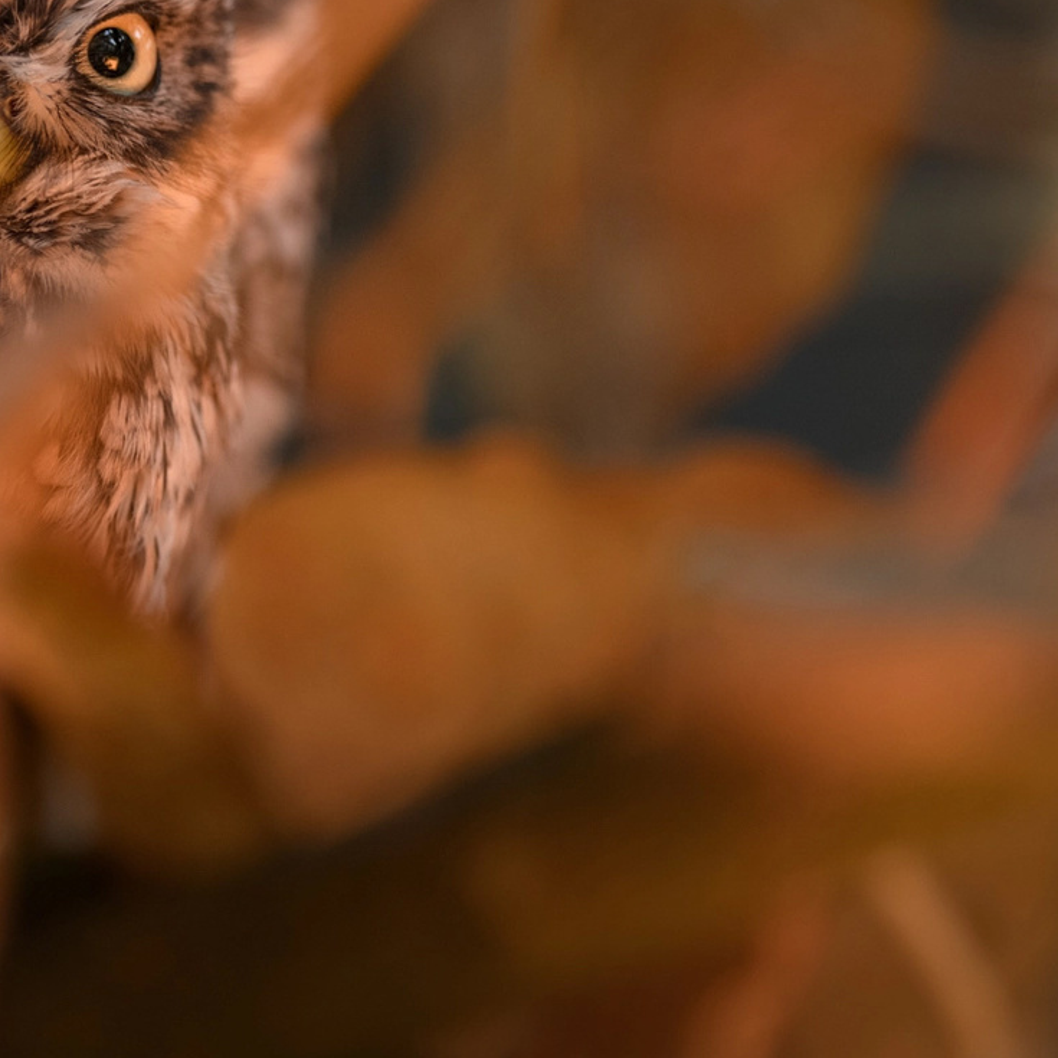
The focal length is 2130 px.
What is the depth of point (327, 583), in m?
0.275
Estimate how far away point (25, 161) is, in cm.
23.1
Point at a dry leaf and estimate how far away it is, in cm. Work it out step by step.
Location: (461, 606)
Endpoints: (229, 701), (815, 468)
Size in pixels = √((815 - 229)² + (701 - 468)²) = 631 px
True size ≈ 8.0 cm
Depth = focal length · true size / size in pixels = 2130 · 8.0 / 631 = 27.0 cm
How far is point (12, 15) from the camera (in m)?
0.232
